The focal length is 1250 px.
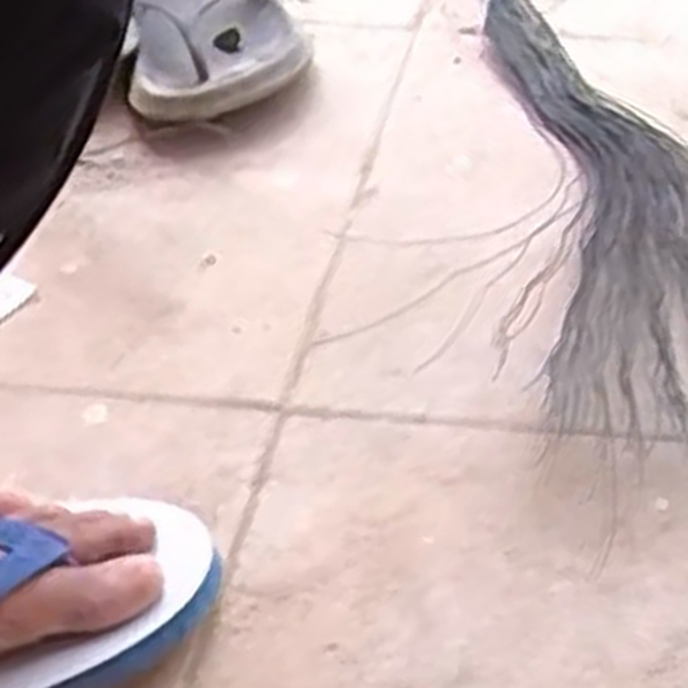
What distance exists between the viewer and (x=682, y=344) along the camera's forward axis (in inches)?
23.73

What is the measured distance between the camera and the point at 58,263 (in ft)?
2.39

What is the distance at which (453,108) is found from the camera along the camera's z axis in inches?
33.47

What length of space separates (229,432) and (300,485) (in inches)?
2.16

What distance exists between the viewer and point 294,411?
24.76 inches

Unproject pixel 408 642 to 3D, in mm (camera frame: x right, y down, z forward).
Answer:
(27, 123, 519)

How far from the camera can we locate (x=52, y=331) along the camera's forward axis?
2.277ft

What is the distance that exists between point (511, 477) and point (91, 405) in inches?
8.50

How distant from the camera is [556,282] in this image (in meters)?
0.66

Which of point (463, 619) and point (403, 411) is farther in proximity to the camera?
point (403, 411)

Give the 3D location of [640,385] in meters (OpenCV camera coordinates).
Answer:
(0.141, 0.020, 0.587)

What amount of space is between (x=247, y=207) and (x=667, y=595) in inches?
14.80

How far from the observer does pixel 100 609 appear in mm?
504

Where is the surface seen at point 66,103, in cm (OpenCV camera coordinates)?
(-8.5, -7.4, 40.2)

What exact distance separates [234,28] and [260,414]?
0.37 metres

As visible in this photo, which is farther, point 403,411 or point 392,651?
point 403,411

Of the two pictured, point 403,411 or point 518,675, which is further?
point 403,411

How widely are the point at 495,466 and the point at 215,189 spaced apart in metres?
0.30

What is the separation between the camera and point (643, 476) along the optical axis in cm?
57.0

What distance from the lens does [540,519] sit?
563 millimetres

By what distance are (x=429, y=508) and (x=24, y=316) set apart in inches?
10.35
